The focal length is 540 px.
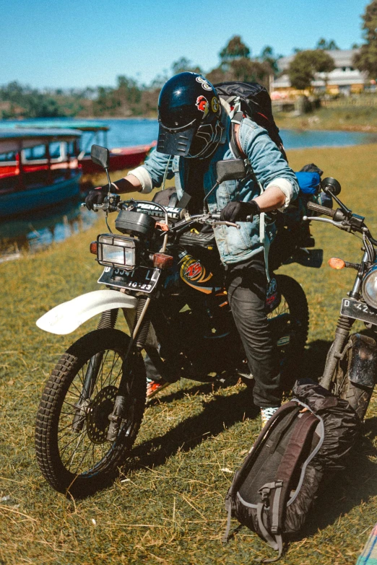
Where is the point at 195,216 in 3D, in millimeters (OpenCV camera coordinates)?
(34, -324, 2668)

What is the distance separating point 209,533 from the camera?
2590mm

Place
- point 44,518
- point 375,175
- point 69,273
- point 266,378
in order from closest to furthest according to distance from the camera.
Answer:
point 44,518
point 266,378
point 69,273
point 375,175

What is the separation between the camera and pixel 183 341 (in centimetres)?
322

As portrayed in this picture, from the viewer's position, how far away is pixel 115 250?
272 centimetres

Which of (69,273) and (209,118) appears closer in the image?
(209,118)

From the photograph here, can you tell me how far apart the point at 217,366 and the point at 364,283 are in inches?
44.0

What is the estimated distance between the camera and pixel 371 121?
211 feet

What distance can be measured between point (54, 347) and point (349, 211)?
10.5ft

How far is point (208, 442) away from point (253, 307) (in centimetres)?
92

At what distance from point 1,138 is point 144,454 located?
1539 cm

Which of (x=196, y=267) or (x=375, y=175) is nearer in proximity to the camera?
(x=196, y=267)

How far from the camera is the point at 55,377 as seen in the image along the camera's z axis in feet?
8.50

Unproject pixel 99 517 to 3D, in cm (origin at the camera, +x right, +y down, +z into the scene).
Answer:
(-45, 118, 271)

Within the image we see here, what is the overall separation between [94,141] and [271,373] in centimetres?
2615

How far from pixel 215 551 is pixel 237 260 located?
1.47 m

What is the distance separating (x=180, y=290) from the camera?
3.05 m

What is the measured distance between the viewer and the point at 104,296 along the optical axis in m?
2.74

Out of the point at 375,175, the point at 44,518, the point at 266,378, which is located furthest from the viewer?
the point at 375,175

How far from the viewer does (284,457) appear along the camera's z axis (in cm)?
256

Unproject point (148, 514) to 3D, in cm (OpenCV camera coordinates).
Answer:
(-20, 117, 274)

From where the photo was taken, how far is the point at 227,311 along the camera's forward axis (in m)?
3.41

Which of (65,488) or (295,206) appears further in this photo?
(295,206)
